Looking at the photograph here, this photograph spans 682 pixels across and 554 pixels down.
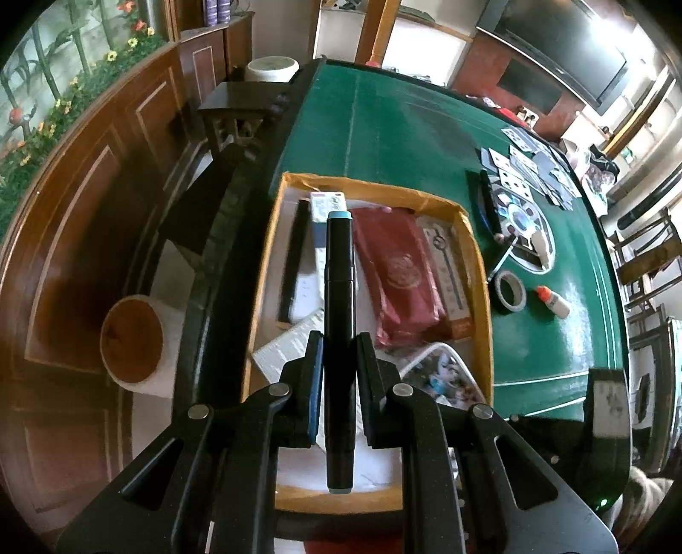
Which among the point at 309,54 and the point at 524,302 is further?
the point at 309,54

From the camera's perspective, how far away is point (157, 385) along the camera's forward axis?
534 mm

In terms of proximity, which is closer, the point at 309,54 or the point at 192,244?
the point at 192,244

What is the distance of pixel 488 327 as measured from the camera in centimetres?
23.1

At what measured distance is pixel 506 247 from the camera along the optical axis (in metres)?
0.321

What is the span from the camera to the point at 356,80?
0.459 m

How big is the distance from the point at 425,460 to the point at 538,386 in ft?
1.136

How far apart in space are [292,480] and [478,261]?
29.0 centimetres

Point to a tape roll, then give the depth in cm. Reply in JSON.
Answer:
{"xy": [510, 289], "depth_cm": 30.6}

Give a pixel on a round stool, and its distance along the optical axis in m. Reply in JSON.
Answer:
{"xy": [134, 341], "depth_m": 0.533}

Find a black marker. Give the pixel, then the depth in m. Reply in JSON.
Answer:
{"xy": [340, 298], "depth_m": 0.122}

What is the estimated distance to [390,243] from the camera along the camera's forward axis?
26.8 centimetres

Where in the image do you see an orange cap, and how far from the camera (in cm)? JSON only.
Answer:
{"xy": [543, 292], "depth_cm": 30.1}

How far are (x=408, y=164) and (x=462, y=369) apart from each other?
0.975ft

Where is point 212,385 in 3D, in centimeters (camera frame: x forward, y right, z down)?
(21.1, -11.8, 9.9)

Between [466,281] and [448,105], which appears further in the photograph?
[448,105]

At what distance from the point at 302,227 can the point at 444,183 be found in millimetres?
236

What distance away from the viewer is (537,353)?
0.281 meters

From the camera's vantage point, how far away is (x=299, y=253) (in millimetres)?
269

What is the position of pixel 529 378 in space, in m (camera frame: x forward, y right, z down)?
(0.265, 0.253, 0.132)

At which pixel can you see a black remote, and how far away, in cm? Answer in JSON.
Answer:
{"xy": [489, 199], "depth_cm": 35.6}

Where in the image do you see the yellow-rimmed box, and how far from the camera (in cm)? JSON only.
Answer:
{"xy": [478, 255], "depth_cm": 26.1}

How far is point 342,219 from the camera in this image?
5.17 inches
